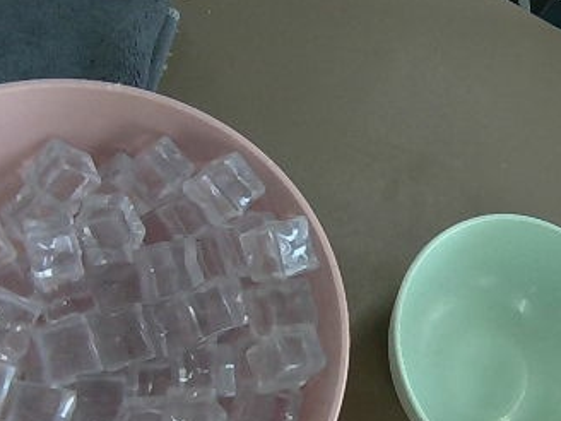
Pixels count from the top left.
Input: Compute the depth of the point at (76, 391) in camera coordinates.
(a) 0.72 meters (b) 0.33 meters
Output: (b)
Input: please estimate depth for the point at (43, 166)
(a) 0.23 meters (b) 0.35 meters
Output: (b)
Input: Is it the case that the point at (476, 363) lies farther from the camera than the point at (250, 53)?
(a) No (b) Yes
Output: (a)
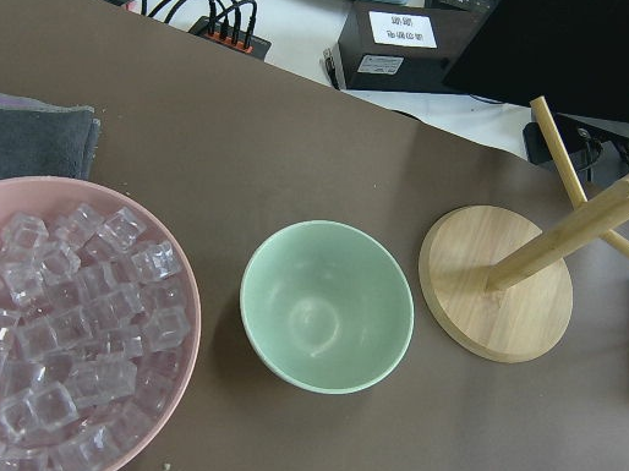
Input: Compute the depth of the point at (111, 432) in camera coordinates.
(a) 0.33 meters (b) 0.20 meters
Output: (a)
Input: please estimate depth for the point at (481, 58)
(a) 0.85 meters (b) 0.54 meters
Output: (b)
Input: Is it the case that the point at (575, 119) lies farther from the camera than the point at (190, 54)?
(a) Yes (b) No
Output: (a)
